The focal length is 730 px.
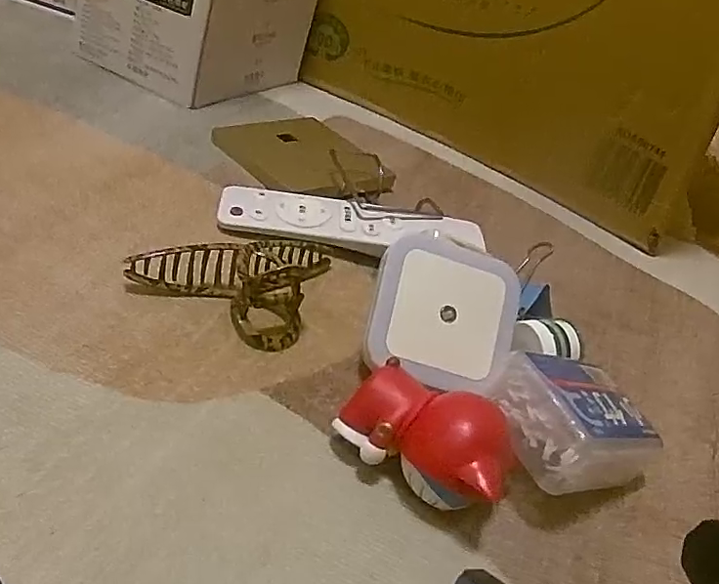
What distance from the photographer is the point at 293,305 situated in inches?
13.36

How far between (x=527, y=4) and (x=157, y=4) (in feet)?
0.856

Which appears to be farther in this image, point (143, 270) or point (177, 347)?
point (143, 270)

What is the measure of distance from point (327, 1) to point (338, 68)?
0.189 ft

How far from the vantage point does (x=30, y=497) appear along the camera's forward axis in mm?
219

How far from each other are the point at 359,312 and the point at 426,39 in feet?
0.920

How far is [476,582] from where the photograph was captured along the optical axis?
12.8 centimetres

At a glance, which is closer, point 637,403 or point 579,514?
point 579,514

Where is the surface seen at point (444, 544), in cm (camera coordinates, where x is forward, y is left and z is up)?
(26.4, -3.4, -9.4)

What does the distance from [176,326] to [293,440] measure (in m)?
0.076

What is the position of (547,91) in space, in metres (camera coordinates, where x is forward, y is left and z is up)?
(0.523, -0.143, 0.152)

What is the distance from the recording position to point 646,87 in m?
0.490

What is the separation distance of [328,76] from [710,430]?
39.8cm

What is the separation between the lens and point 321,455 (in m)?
0.279

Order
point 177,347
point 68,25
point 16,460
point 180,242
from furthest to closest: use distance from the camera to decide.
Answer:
1. point 68,25
2. point 180,242
3. point 177,347
4. point 16,460

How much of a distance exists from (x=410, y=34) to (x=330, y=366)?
1.083ft

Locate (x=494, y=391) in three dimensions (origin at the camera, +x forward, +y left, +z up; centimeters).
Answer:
(29.6, -5.6, -3.9)

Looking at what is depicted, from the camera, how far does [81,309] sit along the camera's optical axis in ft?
0.983

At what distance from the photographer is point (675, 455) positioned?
0.357m

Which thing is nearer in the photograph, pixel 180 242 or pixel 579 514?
pixel 579 514

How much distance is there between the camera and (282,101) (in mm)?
550

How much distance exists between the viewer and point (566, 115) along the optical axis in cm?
52.5

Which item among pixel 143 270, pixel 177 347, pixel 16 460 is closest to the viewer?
pixel 16 460
